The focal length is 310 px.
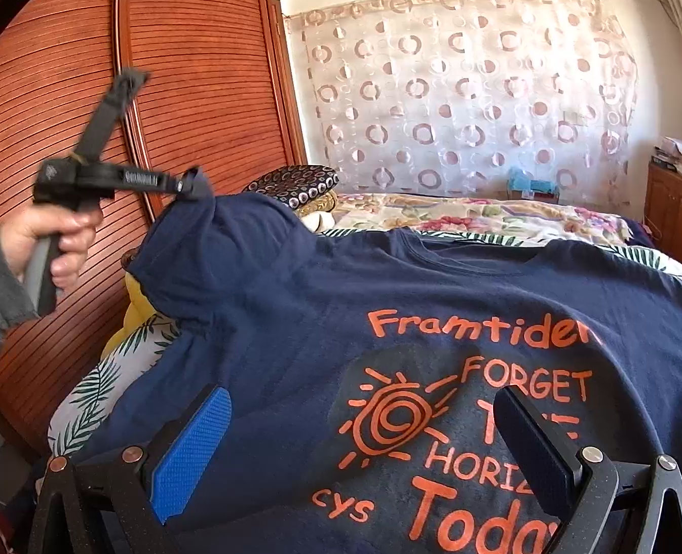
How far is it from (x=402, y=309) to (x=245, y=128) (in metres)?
1.061

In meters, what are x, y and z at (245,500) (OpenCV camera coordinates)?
(-0.050, 0.111, 0.126)

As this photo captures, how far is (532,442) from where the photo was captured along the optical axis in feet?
0.233

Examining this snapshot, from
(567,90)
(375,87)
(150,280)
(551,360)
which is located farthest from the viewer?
(375,87)

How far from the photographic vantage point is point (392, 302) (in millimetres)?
250

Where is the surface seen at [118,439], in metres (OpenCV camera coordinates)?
(-0.160, 0.110, 0.161)

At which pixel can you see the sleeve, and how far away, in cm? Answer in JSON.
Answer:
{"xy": [197, 227], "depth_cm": 29.8}

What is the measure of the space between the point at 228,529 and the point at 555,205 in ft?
4.583

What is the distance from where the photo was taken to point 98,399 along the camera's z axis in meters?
0.232

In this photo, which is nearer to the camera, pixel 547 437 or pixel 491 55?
pixel 547 437

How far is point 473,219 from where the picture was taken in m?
1.043

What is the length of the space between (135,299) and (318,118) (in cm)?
197.9

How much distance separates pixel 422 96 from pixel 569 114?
91.4cm

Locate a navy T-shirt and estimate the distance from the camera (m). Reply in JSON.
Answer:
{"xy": [313, 308], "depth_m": 0.263}

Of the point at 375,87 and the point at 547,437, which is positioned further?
the point at 375,87

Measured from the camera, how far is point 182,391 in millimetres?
200

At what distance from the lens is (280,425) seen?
16.7 cm

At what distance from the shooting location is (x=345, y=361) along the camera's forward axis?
0.684ft

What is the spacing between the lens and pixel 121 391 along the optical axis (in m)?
0.246
